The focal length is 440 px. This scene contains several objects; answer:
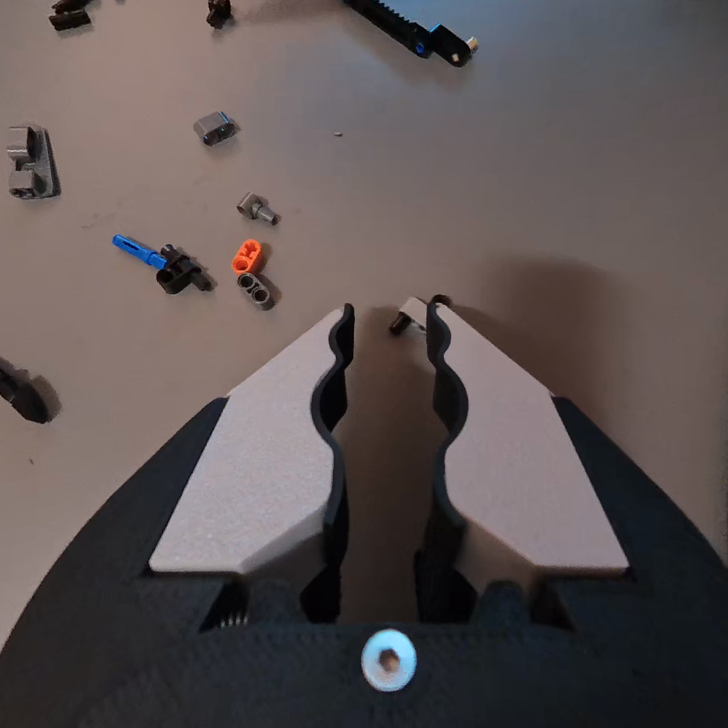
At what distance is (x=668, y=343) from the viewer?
0.178 metres

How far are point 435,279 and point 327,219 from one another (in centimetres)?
5.4

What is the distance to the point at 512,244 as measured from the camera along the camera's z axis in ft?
0.620

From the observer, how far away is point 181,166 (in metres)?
0.195

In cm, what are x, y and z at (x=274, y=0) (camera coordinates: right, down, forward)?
(-4.3, -18.4, 22.2)

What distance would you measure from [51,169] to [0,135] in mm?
29

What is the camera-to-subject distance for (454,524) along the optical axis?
0.226ft

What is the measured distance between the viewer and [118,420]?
165mm

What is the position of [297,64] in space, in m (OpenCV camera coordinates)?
(-0.031, -0.144, 0.212)

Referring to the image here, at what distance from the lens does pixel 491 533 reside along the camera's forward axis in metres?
0.066

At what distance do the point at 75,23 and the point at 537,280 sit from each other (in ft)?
0.799

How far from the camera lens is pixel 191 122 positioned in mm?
201

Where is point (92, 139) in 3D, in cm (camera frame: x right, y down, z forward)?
(-11.5, -9.7, 19.7)

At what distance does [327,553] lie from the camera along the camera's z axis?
73mm

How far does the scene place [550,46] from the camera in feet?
0.722
